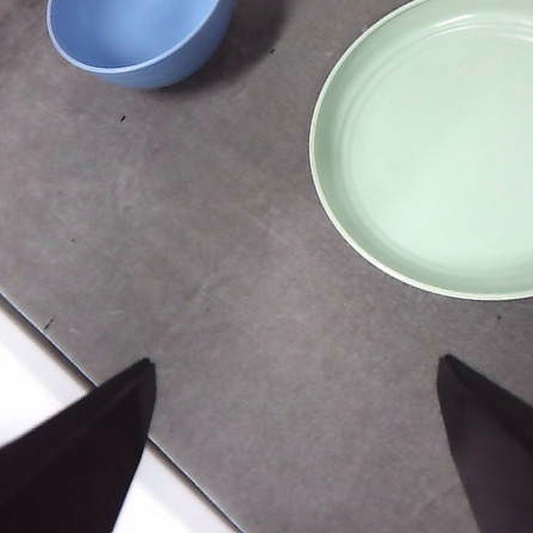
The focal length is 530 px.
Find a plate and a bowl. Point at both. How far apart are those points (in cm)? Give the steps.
Plate: at (491, 138), depth ≈ 32.8 cm
Bowl: at (142, 18), depth ≈ 42.5 cm
Offset in the image plane ≈ 26.6 cm
Depth offset = 42.5 - 32.8 = 9.7 cm
Straight-line distance = sqrt(offset in the image plane^2 + depth offset^2) = sqrt(26.6^2 + 9.7^2) = 28.3 cm
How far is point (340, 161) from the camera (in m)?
0.340
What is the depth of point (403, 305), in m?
0.312
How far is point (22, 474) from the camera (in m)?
0.076
